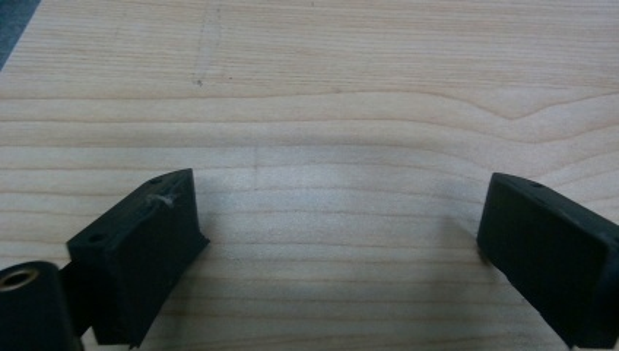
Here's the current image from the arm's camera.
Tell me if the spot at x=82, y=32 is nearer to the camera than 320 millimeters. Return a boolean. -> true
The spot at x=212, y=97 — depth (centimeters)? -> Maybe 13 centimeters.
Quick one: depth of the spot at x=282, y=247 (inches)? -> Approximately 4 inches.
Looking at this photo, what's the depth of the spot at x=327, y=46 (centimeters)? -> The camera is 14 centimeters from the spot at x=327, y=46.
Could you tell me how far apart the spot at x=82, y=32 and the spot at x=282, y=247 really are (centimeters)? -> Somewhere around 14 centimeters.
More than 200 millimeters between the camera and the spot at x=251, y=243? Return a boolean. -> false
